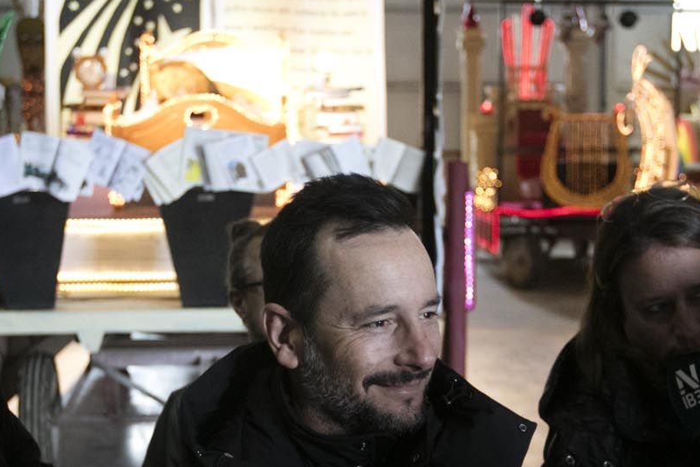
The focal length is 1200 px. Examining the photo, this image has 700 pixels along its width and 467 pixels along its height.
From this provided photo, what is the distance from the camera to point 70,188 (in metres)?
4.39

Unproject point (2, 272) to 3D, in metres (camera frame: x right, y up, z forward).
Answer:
(-1.31, -0.15, 4.53)

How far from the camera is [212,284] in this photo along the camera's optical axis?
4.63m

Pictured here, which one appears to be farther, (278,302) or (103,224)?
(103,224)

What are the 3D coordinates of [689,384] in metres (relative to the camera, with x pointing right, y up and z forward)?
(0.54, -0.24, 1.88)

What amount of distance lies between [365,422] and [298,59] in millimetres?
4478

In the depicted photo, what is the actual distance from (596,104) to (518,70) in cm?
473

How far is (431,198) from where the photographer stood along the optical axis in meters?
4.57

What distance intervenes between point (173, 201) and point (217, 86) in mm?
1100

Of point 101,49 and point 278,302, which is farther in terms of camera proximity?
point 101,49

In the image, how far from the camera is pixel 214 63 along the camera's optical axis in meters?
5.49

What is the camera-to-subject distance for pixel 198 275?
15.2 ft

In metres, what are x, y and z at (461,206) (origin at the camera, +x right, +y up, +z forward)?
(0.45, 0.10, 4.85)

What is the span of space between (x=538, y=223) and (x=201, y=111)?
25.7 ft

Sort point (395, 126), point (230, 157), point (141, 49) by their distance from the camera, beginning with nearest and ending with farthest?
point (230, 157)
point (141, 49)
point (395, 126)

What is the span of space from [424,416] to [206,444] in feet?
0.90

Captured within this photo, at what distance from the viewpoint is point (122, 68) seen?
226 inches

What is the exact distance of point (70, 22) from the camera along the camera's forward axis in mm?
5561

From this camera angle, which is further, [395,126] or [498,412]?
[395,126]

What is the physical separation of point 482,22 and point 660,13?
2756mm

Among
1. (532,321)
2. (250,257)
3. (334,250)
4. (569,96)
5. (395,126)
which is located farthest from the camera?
(395,126)

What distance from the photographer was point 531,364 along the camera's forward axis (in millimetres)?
8549

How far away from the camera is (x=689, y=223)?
2.11 m
